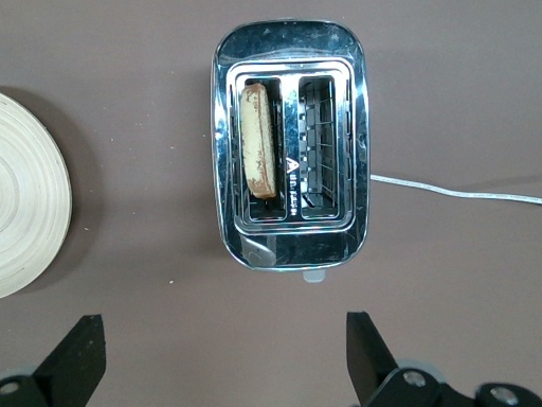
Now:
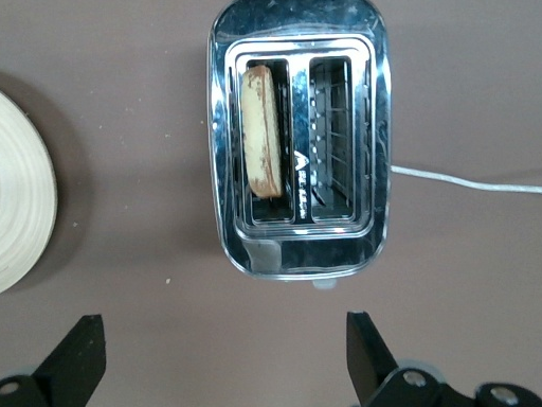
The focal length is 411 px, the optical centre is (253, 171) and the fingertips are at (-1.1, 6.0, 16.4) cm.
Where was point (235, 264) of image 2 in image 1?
[234, 257]
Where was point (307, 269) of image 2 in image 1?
[298, 264]
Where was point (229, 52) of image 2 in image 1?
[230, 72]
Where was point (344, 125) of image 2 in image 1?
[330, 136]
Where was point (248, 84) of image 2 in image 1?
[246, 98]
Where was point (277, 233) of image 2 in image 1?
[272, 229]
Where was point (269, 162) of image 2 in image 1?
[264, 165]
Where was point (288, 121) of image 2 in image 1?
[281, 133]
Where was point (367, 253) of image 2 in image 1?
[351, 248]
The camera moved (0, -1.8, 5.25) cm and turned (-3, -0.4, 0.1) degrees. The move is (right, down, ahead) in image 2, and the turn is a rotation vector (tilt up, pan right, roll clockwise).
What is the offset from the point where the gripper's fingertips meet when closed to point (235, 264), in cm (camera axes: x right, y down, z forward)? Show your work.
Same point in image 1: (234, 257)
Lens distortion: small
With the camera's turn undone = (234, 257) rotated by (3, 0.4, -0.1) degrees = (237, 235)
Parallax in y = 235 - 264 = -29 px
Pixels from centre = 235 - 171 = 64 px
Depth = (focal length * move down - pixels from centre * move ahead) / parallax = (411 * (-1.8) - 64 * 5.25) / (-29) = (-739.8 - 336) / (-29) = -1075.8 / (-29) = 37.1 cm
Right of the camera = (x - centre x) * depth / focal length = (235 - 253) * 37.1 / 411 = -1.6 cm
Down from the camera = (y - centre y) * depth / focal length = (264 - 171) * 37.1 / 411 = 8.4 cm
Offset = (right, down, depth) - fingertips = (-1.6, 8.4, 37.1) - (-1.1, 6.0, 16.4) = (-0.5, 2.4, 20.7) cm
Between the fingers? no
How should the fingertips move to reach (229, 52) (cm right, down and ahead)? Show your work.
Same point in image 1: (230, 72)
Lens distortion: small
With the camera's turn undone = (230, 72) rotated by (3, 0.4, -0.1) degrees = (232, 49)
Parallax in x = 232 - 229 = 3 px, too small to triangulate
Depth: about 33.6 cm
Right of the camera = (x - centre x) * depth / focal length = (229 - 253) * 33.6 / 411 = -2.0 cm
Down from the camera = (y - centre y) * depth / focal length = (52 - 171) * 33.6 / 411 = -9.7 cm
Offset = (right, down, depth) - fingertips = (-2.0, -9.7, 33.6) - (-1.1, 6.0, 16.4) = (-0.9, -15.7, 17.2) cm
Between the fingers? no
